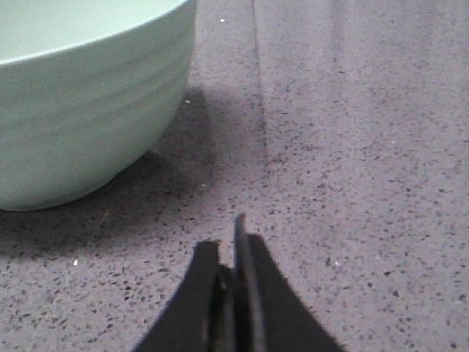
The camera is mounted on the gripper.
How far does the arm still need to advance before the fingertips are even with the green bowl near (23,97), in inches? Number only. 4
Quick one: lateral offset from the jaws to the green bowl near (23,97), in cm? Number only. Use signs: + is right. -8
